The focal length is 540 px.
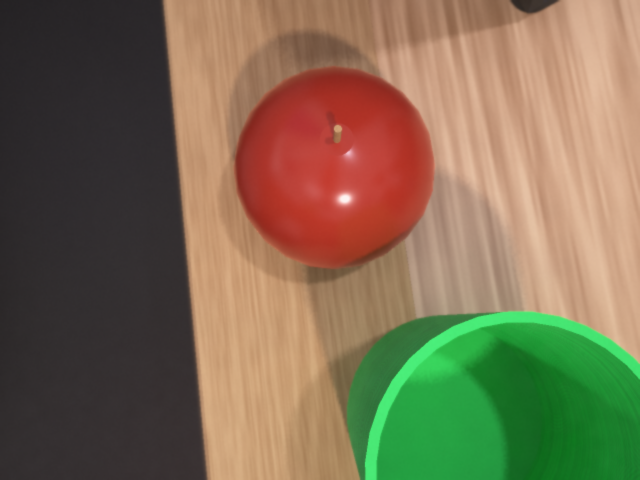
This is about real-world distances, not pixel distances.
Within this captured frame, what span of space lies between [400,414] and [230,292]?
0.09 metres

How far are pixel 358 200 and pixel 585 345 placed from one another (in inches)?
3.27

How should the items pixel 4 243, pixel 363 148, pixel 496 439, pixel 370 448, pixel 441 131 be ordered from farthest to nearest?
pixel 4 243 → pixel 441 131 → pixel 496 439 → pixel 363 148 → pixel 370 448

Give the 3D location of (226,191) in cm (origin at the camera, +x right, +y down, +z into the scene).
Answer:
(-4.4, -2.3, 25.5)

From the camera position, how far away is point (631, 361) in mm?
149

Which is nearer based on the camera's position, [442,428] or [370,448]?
[370,448]

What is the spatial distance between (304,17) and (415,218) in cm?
13.0

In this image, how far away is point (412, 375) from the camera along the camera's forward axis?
23.8 cm

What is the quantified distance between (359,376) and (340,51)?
156 mm

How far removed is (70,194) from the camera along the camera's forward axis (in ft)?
3.12

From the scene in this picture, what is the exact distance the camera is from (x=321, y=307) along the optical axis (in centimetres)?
24.7

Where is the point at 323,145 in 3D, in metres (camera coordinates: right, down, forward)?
(0.001, -0.032, 0.181)

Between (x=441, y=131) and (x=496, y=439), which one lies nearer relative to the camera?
(x=496, y=439)

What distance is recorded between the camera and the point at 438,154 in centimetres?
25.7

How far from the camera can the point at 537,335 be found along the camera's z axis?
185 mm

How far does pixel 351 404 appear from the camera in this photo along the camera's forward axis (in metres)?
0.22

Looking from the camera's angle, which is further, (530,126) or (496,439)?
(530,126)

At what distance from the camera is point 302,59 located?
265 millimetres

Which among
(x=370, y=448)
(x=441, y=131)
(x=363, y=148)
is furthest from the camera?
(x=441, y=131)

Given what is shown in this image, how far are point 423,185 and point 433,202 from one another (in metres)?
0.06

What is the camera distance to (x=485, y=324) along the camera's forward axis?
15.1 cm

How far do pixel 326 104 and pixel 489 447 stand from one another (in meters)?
0.16

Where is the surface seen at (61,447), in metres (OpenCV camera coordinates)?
(-0.426, 0.342, 0.887)
